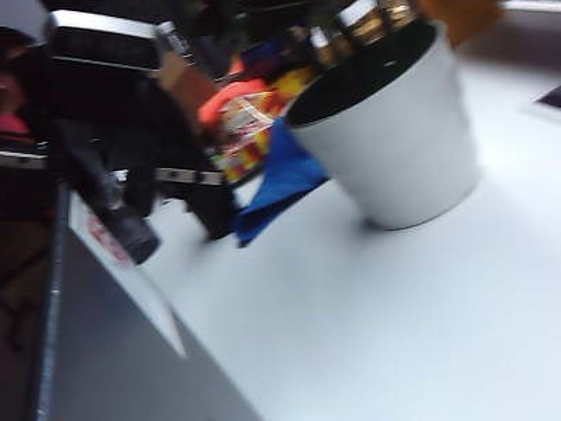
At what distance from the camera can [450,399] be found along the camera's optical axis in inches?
15.46

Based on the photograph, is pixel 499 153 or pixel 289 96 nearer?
pixel 499 153

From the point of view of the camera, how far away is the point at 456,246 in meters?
0.528

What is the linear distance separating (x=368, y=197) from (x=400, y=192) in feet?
0.102

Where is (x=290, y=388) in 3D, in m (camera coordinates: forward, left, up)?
(0.487, -0.008, -0.139)

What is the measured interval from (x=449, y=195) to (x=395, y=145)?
78 millimetres

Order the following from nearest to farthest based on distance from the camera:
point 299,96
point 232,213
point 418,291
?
point 418,291 < point 299,96 < point 232,213

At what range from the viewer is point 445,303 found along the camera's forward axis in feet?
1.550

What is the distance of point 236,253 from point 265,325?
0.190 metres

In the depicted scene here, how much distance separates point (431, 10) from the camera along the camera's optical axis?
0.922 metres

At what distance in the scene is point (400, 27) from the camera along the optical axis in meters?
0.587

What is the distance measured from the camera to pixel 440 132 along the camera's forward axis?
21.40 inches

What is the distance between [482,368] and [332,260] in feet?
0.780

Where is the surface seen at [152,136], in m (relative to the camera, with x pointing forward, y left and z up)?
(0.431, 0.088, 0.050)

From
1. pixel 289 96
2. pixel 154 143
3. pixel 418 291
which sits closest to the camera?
pixel 154 143

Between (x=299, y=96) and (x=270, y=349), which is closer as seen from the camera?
(x=270, y=349)

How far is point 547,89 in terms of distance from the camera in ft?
2.200

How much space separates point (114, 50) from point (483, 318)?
0.305 meters

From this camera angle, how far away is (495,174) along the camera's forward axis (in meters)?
0.588

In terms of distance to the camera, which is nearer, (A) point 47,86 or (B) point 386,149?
(A) point 47,86

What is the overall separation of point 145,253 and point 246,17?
571mm

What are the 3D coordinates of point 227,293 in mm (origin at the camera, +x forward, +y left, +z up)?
(688, 59, -92)

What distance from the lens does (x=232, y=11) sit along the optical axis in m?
0.453
